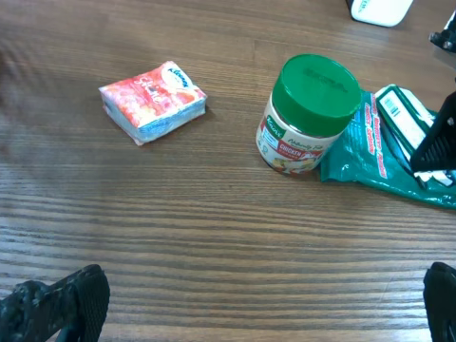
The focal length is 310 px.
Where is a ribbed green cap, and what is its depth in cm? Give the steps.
Location: (316, 89)
Opposite edges: (280, 73), (352, 117)
Span in the image = √((352 − 280)² + (117 − 73)²) = 84 px
Real span ≈ 6.1 cm
Distance from the camera = focal length × real span / span in the image = 310 × 6.1 / 84 = 22.5 cm
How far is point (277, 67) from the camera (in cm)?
35.8
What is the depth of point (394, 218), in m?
0.290
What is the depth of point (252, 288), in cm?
22.6
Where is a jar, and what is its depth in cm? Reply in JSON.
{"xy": [312, 107], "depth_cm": 21.9}
